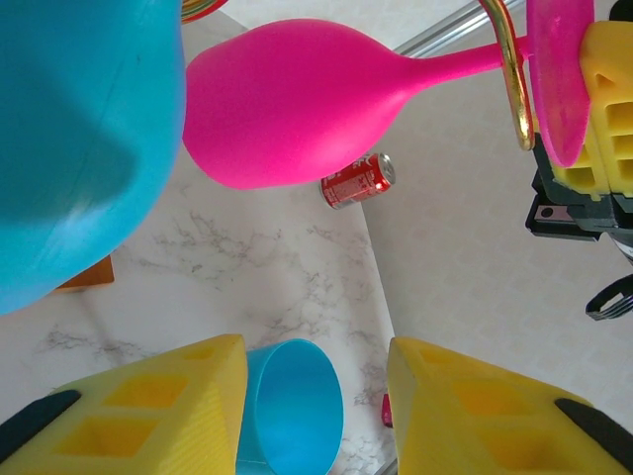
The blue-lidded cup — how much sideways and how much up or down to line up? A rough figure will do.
Left by 20 mm, down by 182 mm

